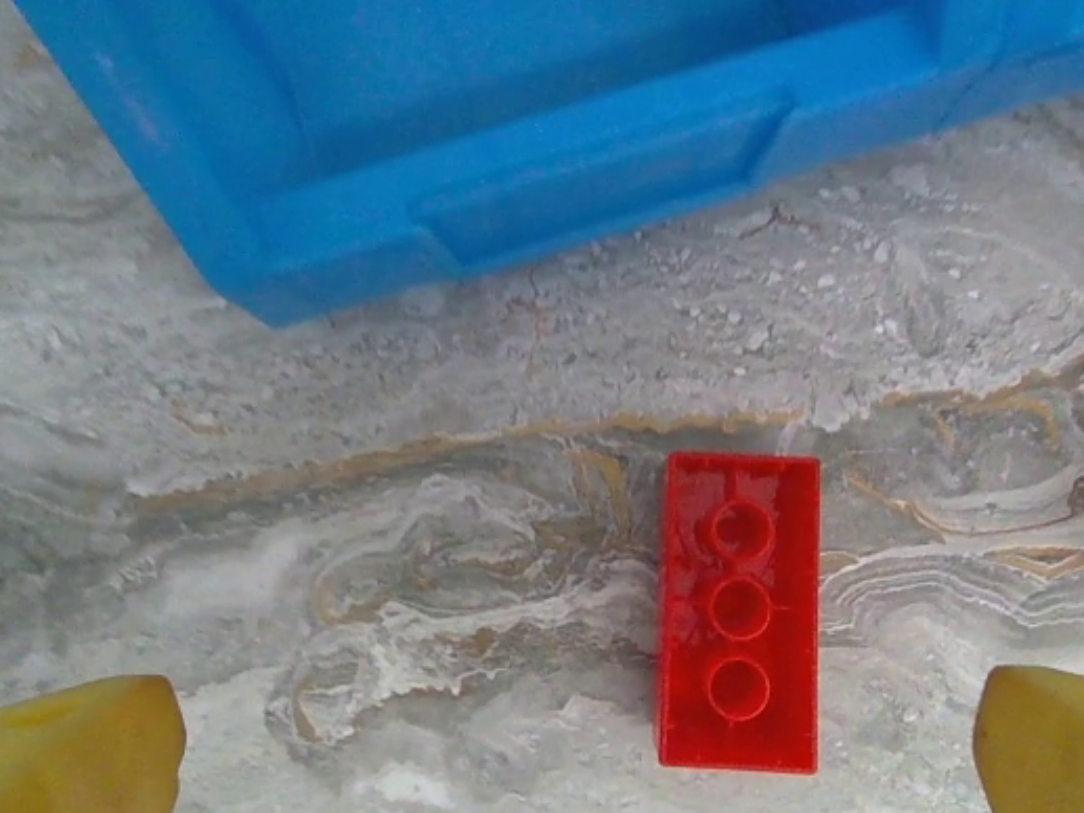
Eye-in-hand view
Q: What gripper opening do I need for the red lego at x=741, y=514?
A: 3.2 centimeters.
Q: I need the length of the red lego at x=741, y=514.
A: 6.4 centimeters.
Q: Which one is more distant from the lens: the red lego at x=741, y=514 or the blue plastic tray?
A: The blue plastic tray.
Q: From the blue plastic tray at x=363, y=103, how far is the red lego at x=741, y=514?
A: 13.9 centimeters.
